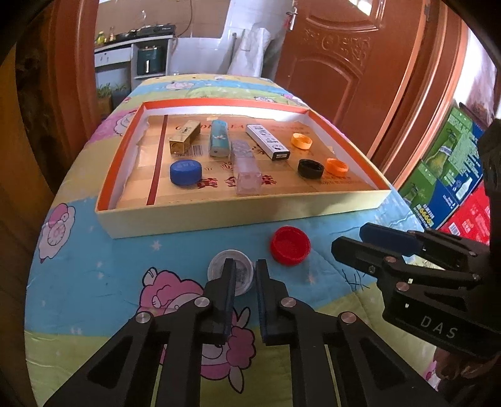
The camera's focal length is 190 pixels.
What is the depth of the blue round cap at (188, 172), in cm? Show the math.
Actual size ≈ 2.9 cm
Edges: (169, 172), (202, 172)
Size in pixels = 202 − 169 = 33 px
Depth = focal length × actual size / size in pixels = 190 × 2.9 / 33 = 16.7 cm
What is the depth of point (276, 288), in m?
0.089
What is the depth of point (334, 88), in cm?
64.7
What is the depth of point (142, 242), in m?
0.131
